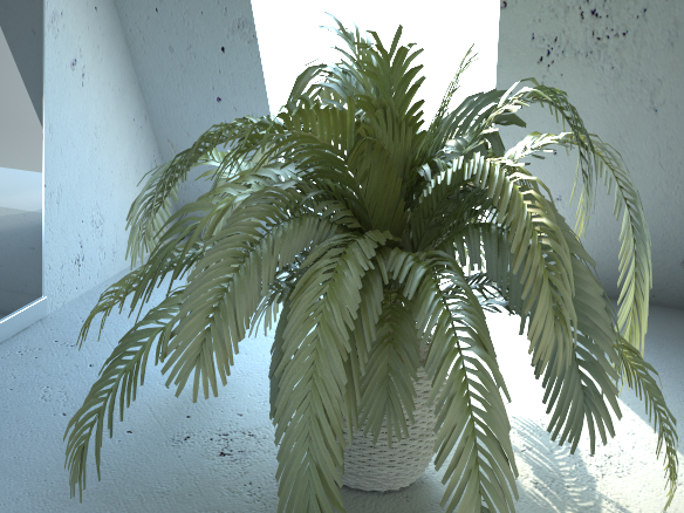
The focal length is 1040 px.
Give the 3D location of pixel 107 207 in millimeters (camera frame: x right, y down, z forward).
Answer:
(-707, -147, 3083)

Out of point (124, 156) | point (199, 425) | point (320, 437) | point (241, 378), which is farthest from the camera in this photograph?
point (124, 156)

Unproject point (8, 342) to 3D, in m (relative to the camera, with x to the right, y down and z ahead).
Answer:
(-0.85, 0.22, 2.59)

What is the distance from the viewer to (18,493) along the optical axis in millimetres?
1883

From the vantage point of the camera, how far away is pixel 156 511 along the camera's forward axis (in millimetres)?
1876

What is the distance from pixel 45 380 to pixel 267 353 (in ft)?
1.92

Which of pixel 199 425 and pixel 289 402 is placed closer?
pixel 289 402

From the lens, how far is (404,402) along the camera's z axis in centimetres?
174

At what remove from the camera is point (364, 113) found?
6.11 ft

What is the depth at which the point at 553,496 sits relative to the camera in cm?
209

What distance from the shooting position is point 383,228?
1928 millimetres

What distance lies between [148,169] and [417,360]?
1814 millimetres

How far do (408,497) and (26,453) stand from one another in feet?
2.50

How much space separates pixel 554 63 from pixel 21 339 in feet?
5.08

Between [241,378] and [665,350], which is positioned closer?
[241,378]

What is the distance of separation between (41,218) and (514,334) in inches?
53.5

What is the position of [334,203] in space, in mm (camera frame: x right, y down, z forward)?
(-15, -96, 1874)

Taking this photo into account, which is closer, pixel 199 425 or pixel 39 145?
pixel 199 425

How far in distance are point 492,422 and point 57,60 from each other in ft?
5.39

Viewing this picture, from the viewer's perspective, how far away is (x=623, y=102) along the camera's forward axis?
2.79m

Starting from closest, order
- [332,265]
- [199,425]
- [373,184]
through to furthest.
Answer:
[332,265] → [373,184] → [199,425]

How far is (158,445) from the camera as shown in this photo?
83.7 inches

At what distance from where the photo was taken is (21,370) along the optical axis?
2.43 meters
